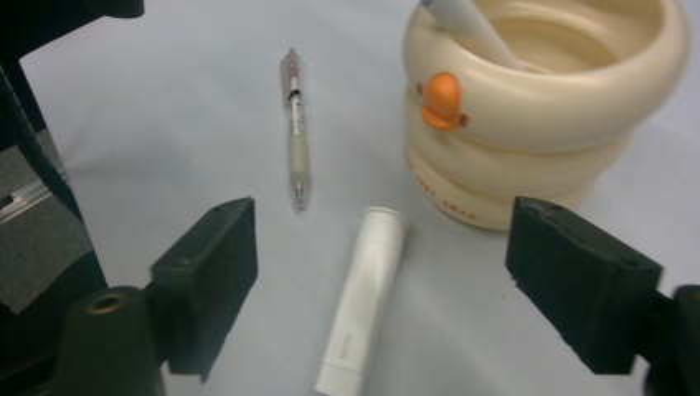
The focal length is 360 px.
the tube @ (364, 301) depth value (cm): 16
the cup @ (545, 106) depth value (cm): 11
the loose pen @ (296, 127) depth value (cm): 24
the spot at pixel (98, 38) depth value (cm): 34
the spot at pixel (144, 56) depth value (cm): 32
